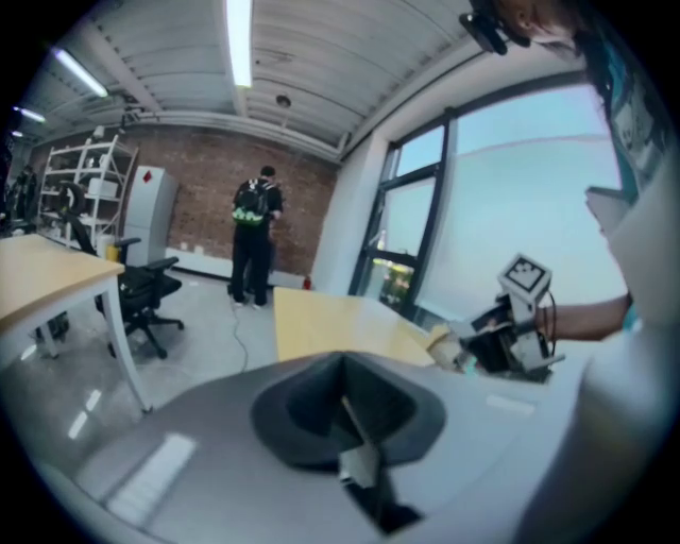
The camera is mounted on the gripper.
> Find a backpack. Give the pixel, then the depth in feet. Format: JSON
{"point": [252, 200], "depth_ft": 4}
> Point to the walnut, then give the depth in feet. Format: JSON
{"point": null, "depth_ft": null}
